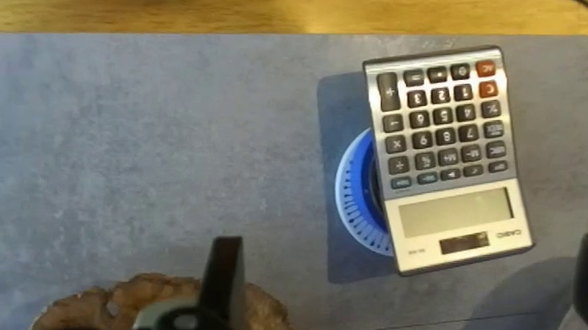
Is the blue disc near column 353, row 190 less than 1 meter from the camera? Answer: Yes.
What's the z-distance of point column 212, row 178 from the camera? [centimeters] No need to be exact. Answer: Roughly 44 centimeters.
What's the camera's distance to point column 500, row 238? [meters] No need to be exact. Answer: The depth is 0.42 meters.
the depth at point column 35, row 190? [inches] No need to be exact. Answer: Depth: 16 inches.
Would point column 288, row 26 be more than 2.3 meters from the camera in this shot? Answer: No.
